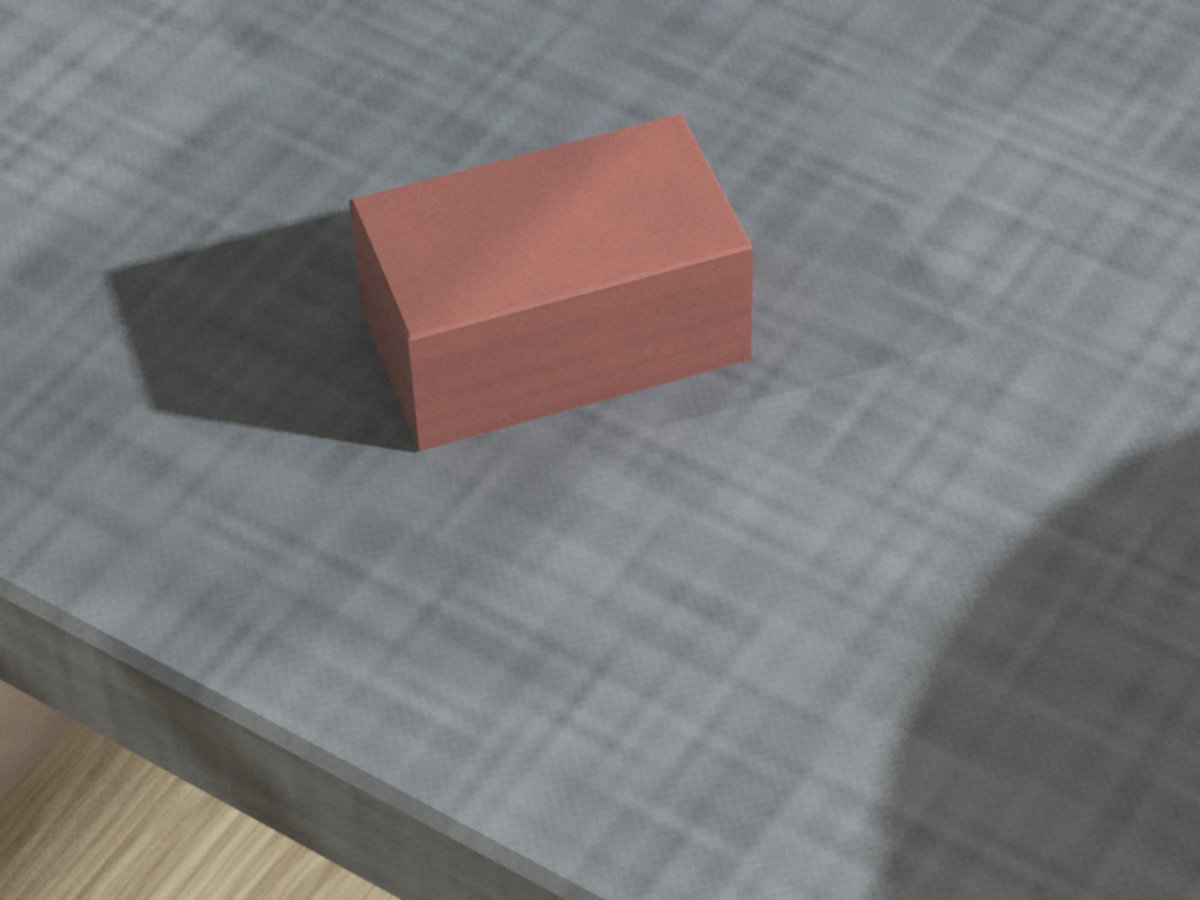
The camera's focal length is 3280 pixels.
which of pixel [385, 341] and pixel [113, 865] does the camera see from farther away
Pixel [113, 865].
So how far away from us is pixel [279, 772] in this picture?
19.8 inches.
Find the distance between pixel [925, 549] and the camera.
20.3 inches.
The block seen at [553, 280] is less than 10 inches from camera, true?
No.
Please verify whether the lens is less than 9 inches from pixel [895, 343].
No.
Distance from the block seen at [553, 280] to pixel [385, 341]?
1.3 inches.
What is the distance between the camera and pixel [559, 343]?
20.6 inches.
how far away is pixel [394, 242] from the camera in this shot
20.6 inches.
